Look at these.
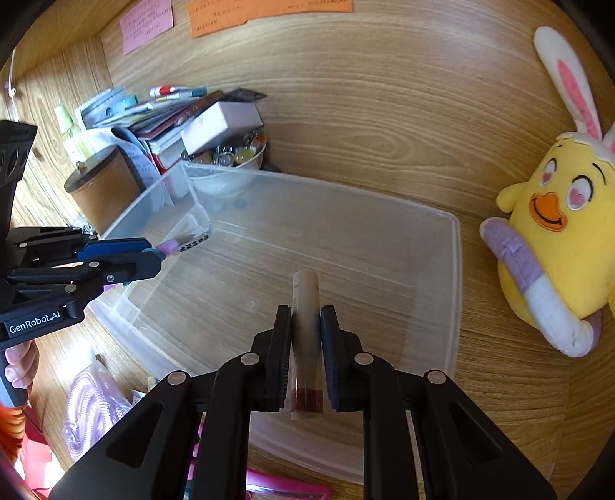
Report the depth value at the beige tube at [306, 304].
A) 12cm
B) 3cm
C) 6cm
A
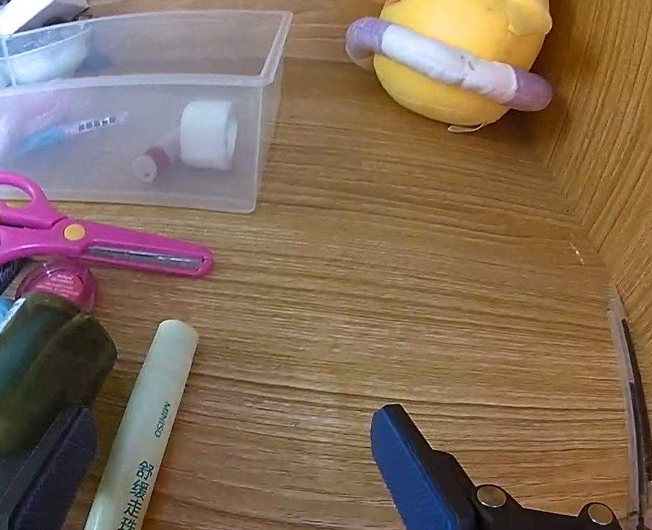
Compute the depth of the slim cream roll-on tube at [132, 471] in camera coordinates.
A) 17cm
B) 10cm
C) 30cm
B
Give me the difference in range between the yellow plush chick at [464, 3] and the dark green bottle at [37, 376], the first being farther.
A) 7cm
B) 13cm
B
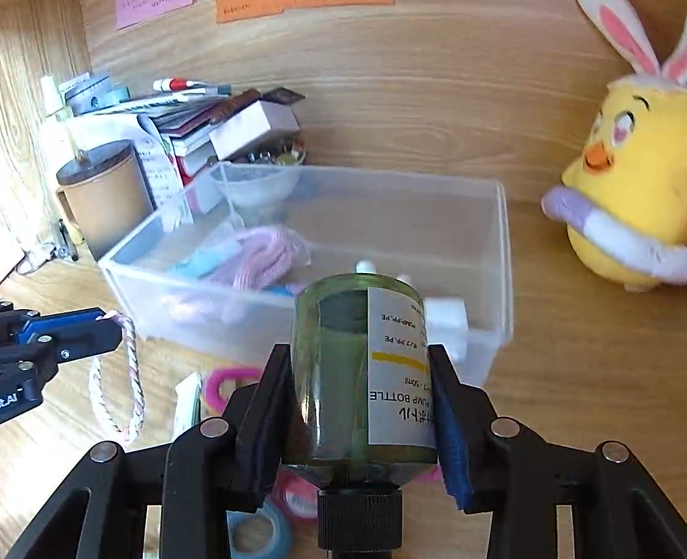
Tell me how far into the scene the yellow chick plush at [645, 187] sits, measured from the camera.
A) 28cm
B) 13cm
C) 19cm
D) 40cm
C
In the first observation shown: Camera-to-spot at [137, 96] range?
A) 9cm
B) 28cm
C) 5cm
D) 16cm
B
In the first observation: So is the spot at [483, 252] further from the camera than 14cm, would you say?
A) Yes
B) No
A
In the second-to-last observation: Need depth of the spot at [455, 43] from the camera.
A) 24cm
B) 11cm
A
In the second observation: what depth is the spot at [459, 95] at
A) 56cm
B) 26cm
B
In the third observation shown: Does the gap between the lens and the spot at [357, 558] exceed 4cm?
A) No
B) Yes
B
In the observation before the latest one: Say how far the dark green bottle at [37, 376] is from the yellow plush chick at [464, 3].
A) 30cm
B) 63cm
A
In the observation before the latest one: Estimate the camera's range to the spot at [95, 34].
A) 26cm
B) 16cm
A
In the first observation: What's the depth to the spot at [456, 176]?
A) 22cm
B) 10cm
A
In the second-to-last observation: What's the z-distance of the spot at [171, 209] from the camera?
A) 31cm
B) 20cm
B
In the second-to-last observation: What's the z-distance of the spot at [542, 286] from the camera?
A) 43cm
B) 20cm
B
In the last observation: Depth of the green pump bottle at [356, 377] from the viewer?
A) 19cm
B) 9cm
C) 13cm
B
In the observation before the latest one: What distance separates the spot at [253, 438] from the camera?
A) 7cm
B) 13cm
B
